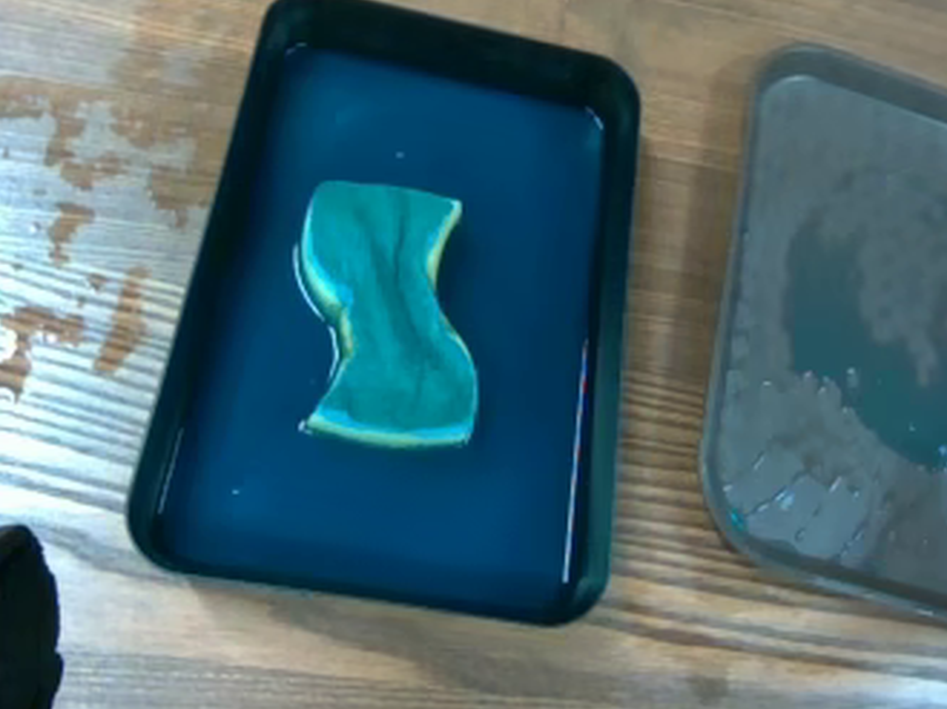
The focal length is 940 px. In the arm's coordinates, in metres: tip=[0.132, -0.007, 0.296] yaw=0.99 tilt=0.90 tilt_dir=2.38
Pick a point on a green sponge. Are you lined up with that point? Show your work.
Green sponge: at (400, 397)
Going straight down, the gripper lands at: (346, 640)
Gap right in the image ~ 0.013 m
Gap up in the image ~ 0.092 m
Image right, in the arm's axes = (cos(yaw), sin(yaw)) = (cos(0.99), sin(0.99)) = (0.549, 0.836)
Image up, in the arm's axes = (-sin(yaw), cos(yaw)) = (-0.836, 0.549)
Move = gap right * image right + gap up * image up = 0.013 * (0.549, 0.836) + 0.092 * (-0.836, 0.549) = (-0.070, 0.061) m
New position = tip + move = (0.132, -0.007) + (-0.070, 0.061) = (0.062, 0.054) m
Length of the move = sqrt((-0.070)**2 + 0.061**2) = 0.093 m
Lined up (within 0.02 m)? 0.093 >= 0.02, so no
